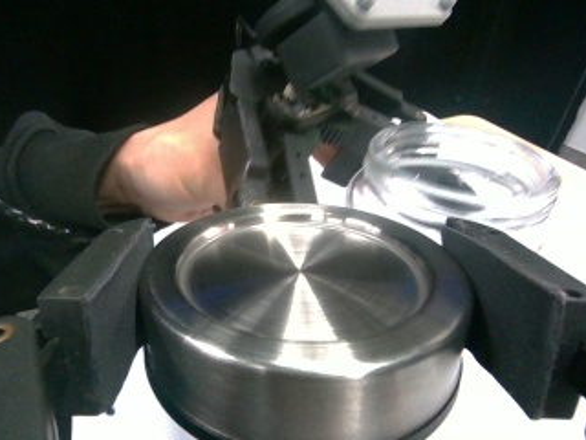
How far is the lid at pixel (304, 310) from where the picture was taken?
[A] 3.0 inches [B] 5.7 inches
A
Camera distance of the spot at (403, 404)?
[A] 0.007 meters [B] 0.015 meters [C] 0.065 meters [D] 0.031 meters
C
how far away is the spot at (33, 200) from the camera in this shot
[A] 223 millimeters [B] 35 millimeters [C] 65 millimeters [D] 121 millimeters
A
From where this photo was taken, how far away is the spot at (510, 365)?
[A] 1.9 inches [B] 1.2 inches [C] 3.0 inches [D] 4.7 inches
C
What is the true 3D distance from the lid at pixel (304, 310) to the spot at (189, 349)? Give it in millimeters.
23 millimeters
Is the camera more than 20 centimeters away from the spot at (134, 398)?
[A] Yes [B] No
A
